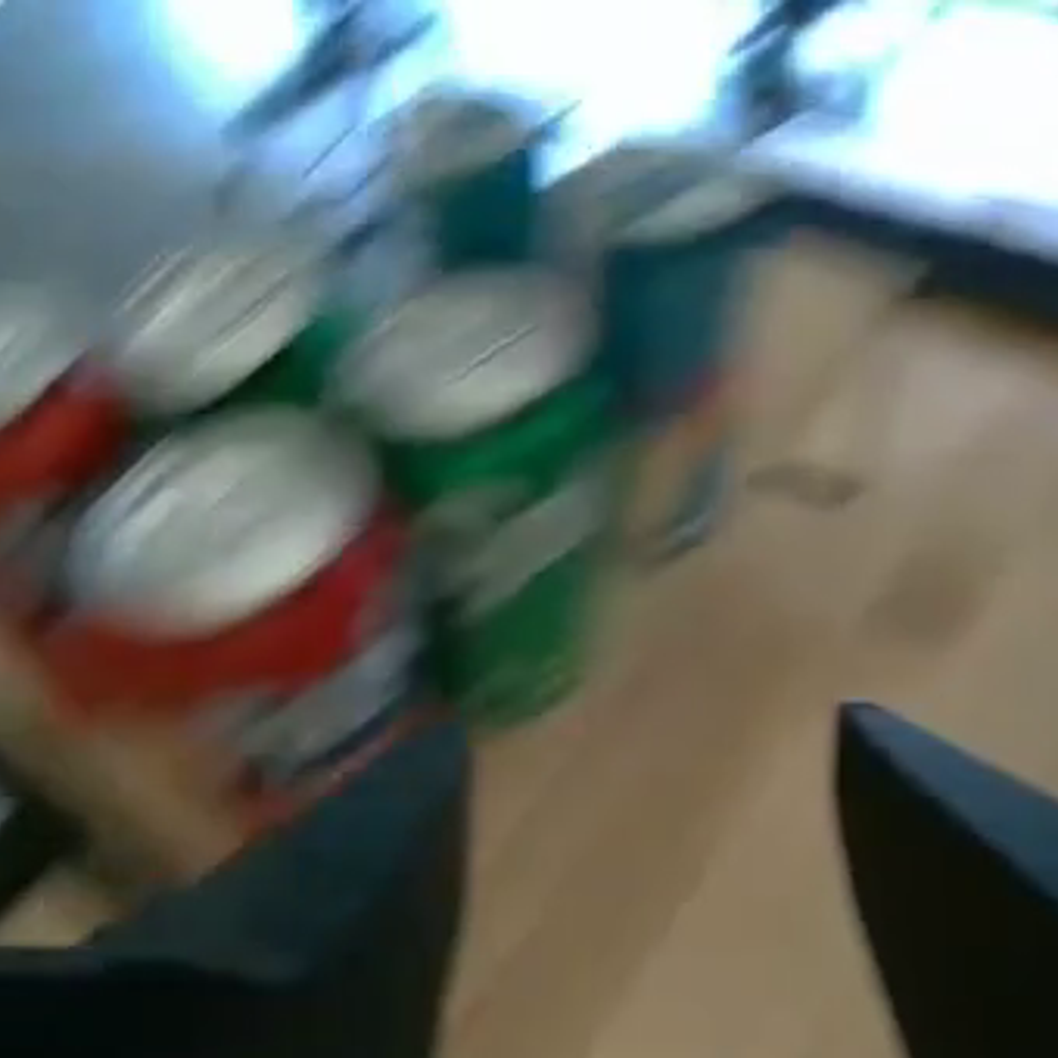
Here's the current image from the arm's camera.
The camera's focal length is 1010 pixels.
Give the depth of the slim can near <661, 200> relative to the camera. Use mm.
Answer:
269 millimetres
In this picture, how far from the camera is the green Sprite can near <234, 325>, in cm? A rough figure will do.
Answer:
25 centimetres
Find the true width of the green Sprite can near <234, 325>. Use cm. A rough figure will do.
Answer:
6 centimetres
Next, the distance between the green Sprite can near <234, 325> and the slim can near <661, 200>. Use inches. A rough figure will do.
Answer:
5 inches
